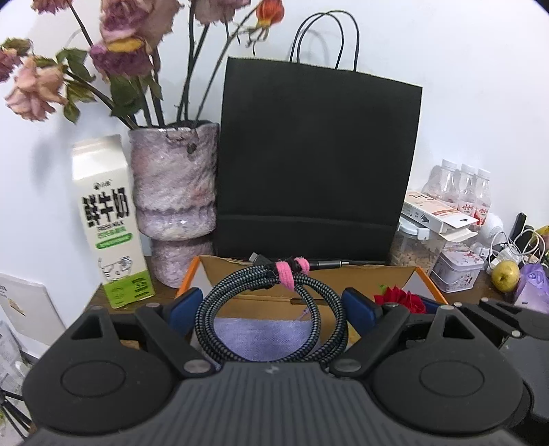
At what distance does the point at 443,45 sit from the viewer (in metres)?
0.31

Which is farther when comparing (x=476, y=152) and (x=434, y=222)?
(x=476, y=152)

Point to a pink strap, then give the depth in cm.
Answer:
(287, 274), 16.4 cm

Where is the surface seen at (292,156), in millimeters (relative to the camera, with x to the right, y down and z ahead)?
(24, -88, 301)

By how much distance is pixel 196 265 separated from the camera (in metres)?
0.32

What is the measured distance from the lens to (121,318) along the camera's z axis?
3.24 inches

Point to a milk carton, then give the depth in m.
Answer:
(110, 220), 0.267 m

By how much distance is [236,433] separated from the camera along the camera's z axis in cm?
3.7

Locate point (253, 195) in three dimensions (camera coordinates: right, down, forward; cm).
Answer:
(-2.4, -4.2, 31.9)

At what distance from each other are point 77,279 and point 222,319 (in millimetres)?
457

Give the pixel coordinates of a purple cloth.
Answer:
(261, 340)

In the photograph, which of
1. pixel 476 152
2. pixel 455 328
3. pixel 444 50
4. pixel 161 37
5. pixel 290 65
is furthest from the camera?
pixel 476 152

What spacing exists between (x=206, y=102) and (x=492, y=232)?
64.6cm

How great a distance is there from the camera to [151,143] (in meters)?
0.26

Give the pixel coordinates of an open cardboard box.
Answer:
[309, 274]

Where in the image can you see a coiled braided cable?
(240, 295)

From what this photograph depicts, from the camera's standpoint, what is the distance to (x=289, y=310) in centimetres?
35.1

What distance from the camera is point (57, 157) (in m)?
0.36

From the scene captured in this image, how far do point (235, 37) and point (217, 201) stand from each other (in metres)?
0.26

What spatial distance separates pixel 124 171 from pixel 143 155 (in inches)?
1.19

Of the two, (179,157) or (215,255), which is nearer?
(179,157)

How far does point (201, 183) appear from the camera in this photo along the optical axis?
30.7 cm

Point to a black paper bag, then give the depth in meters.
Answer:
(316, 165), 0.306 meters
